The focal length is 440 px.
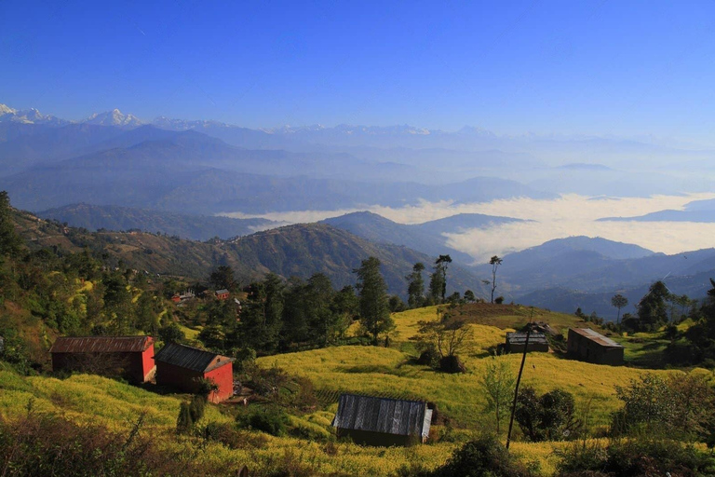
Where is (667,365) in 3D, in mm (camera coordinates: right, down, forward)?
(34233, 14012, 48656)

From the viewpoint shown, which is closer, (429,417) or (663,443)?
(663,443)

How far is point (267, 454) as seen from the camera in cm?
1889

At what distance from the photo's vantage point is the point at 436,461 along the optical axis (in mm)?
19406

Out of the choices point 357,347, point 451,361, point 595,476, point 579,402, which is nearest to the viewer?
point 595,476

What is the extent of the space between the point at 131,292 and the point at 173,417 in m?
47.6

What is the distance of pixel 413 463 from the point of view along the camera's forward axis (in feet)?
63.6

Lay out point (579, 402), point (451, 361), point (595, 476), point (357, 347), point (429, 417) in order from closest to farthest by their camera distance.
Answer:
point (595, 476) → point (429, 417) → point (579, 402) → point (451, 361) → point (357, 347)

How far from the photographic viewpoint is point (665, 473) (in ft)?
49.1

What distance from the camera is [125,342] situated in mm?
37250

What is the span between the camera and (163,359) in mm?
35875

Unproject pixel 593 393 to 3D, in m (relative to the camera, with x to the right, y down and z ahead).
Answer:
(20.07, 13.18, 37.53)

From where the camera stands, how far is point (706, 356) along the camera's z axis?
164 feet

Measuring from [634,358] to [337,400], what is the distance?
3991cm

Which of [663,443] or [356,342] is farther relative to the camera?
[356,342]

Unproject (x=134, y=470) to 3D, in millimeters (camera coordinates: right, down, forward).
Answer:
(-6221, 6455, 12312)

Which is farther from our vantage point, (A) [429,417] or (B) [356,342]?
(B) [356,342]

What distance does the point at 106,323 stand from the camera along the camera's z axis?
2068 inches

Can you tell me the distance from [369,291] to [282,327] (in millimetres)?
13535

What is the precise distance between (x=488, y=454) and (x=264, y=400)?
75.5 ft

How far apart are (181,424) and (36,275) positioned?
1497 inches

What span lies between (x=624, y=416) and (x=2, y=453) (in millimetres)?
27789

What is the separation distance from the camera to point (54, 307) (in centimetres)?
4788
